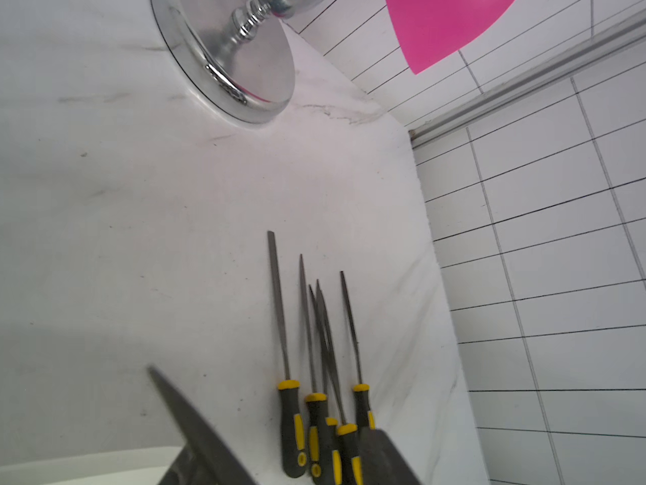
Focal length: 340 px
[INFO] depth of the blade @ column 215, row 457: 7.9 centimetres.
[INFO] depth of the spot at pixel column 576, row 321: 58.6 centimetres.
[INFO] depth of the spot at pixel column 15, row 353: 13.4 centimetres.
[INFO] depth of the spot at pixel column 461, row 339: 66.9 centimetres.
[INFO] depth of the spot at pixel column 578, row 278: 59.0 centimetres.
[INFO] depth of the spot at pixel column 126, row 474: 15.8 centimetres.
